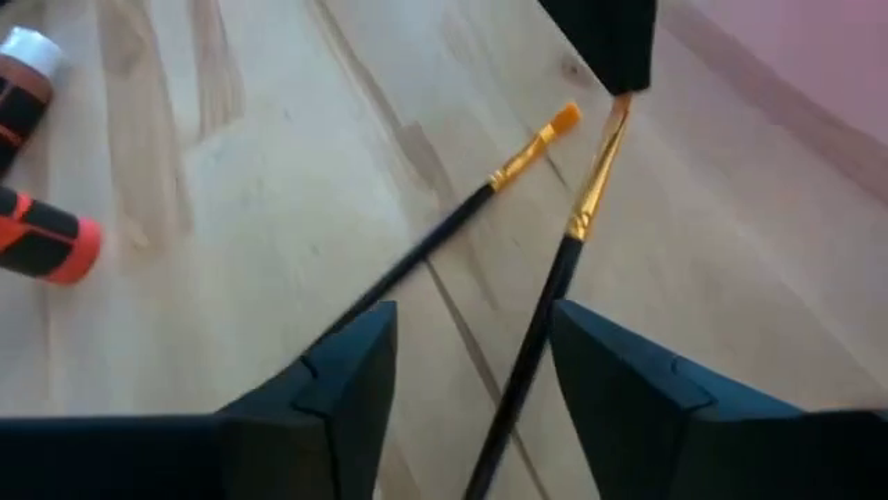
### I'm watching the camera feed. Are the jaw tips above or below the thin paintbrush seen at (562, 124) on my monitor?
Below

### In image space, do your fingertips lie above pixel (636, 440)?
Yes

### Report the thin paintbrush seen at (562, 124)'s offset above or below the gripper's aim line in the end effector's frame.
1.6 in up

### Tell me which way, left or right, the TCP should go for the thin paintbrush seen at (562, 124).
Right

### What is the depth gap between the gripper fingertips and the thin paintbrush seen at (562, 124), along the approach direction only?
2.8 in

